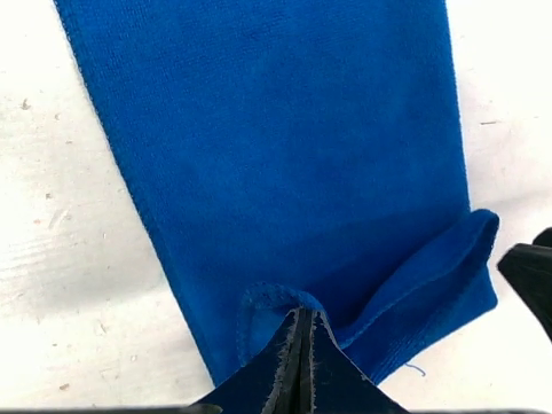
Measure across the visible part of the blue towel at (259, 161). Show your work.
Physical size ≈ 14.6 cm
Opposite edges: (129, 191), (458, 117)
Size in the image = √((458 − 129)² + (191 − 117)²) = 337 px
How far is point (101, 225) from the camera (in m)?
0.168
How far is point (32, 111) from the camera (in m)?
0.147
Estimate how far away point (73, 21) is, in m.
0.141
